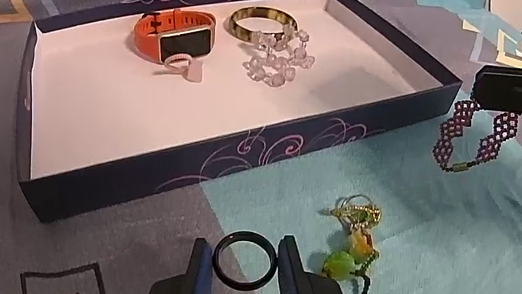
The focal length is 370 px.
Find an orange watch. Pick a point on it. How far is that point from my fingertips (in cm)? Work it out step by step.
Where the fingertips would meet: pixel (241, 251), depth: about 13.1 cm
Orange watch: pixel (163, 35), depth: about 25.8 cm
Ahead = object depth - fingertip depth = 25.8 - 13.1 = 12.7 cm
Right of the fingertips: about -5.7 cm
Down from the fingertips: about -12.1 cm
Straight-line distance = sqrt(ahead^2 + right^2 + down^2) = sqrt(12.7^2 + (-5.7)^2 + (-12.1)^2) = 18.4 cm
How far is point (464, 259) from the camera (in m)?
0.17
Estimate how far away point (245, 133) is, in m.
0.18
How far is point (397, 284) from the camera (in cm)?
16.3
